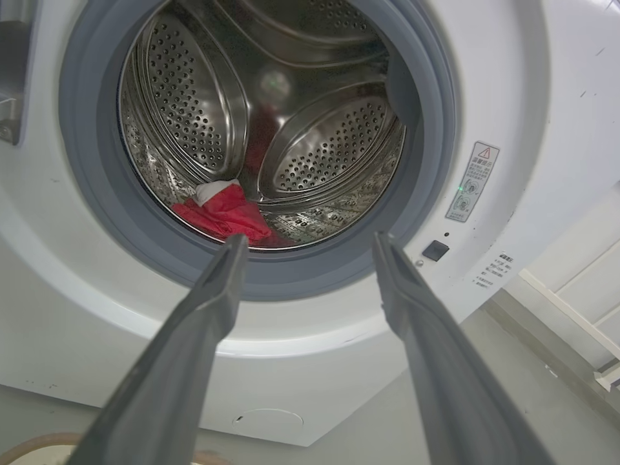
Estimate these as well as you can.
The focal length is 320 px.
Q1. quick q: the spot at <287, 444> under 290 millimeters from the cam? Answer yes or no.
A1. No

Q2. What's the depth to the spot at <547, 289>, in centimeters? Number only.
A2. 212.2

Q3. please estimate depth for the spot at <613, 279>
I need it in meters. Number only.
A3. 2.002

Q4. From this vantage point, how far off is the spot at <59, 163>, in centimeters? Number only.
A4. 27.3

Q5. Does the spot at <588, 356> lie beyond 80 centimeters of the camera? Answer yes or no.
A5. Yes

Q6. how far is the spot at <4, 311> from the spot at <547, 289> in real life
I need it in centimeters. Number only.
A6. 266.8

